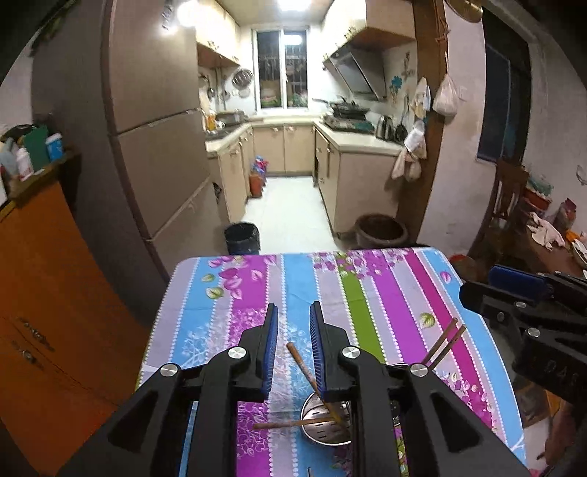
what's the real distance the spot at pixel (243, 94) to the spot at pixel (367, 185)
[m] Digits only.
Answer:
2.34
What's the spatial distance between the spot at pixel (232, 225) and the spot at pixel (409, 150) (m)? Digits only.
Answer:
1.30
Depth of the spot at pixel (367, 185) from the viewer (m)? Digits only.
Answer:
1.52
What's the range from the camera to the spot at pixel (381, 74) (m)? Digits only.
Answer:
1.45
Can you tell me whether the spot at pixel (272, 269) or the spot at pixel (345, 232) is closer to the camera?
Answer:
spot at pixel (272, 269)
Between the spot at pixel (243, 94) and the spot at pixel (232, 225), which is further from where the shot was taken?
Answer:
spot at pixel (243, 94)
